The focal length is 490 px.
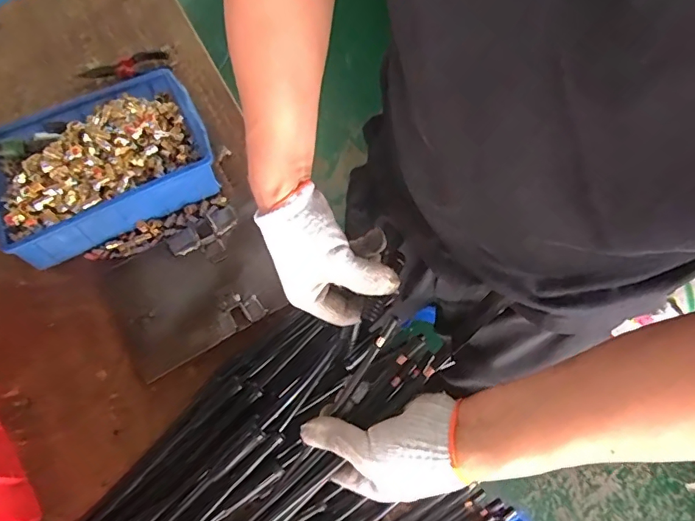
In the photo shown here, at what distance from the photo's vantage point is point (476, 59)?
287 millimetres

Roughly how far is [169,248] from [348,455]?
0.407 metres

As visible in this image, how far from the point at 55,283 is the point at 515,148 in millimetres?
636

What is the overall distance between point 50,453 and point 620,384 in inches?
23.81

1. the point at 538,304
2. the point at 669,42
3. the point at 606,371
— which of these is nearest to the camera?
the point at 669,42

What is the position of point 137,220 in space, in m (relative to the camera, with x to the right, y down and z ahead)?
(-0.296, -0.057, 0.678)

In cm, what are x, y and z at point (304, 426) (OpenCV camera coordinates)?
(-3.8, 14.7, 43.1)

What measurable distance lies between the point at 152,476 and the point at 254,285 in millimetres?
256

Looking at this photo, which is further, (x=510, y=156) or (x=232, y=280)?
(x=232, y=280)

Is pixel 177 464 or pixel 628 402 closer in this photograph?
pixel 628 402

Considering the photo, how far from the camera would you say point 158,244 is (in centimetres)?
68.3

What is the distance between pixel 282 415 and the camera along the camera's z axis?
54.3cm

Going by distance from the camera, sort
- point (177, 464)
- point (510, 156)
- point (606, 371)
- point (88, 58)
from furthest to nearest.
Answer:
point (88, 58) → point (177, 464) → point (606, 371) → point (510, 156)

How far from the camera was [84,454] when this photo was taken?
57.2 centimetres

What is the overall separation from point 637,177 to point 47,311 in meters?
0.690

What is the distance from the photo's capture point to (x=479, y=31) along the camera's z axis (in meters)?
0.275

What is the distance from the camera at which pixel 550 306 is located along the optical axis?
464 mm

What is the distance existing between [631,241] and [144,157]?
23.12 inches

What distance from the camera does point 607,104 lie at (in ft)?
0.831

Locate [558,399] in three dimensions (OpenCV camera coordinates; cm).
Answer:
(14.9, 9.9, 35.7)

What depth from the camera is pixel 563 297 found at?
460mm

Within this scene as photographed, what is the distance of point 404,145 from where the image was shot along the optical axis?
1.272 feet
